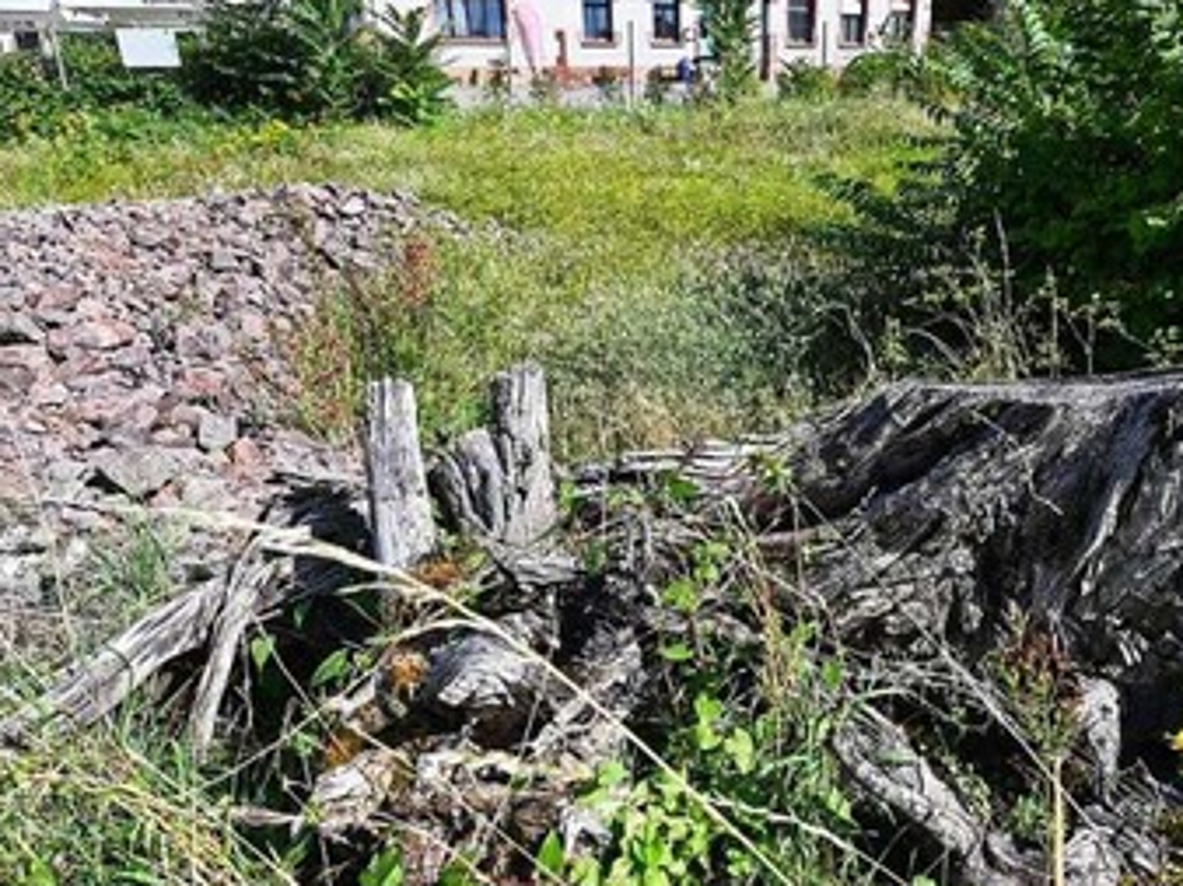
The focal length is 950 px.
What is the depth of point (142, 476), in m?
3.537
